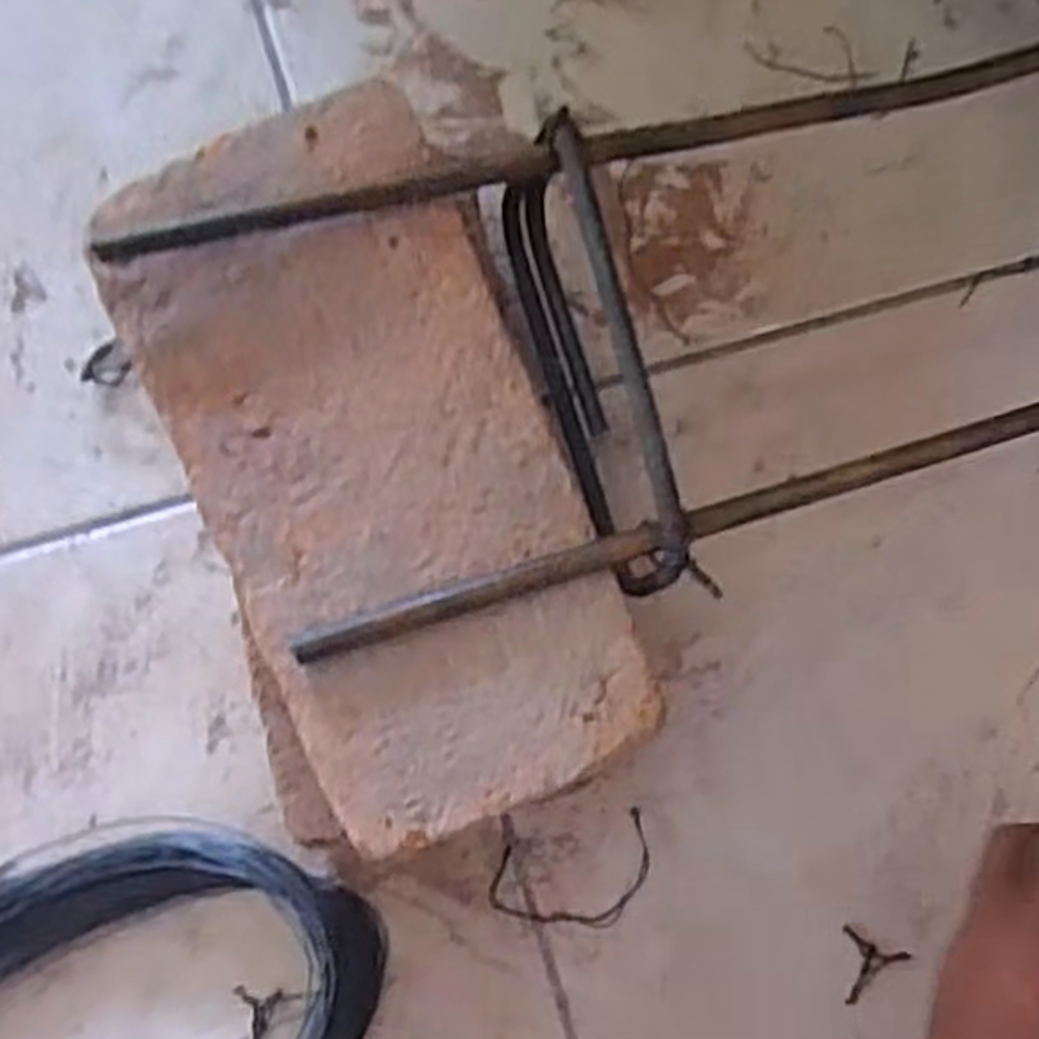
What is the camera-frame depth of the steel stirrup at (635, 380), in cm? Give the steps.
Opposite edges: (534, 140), (657, 592)
Real size parallel to the image plane ≈ 14.5 cm
Size in the image = sqrt((657 - 534)^2 + (592 - 140)^2) = 468 px
Focal length ≈ 1150 px
Distance = focal length * real size / size in the image = 1150 * 14.5 / 468 = 35.6 cm
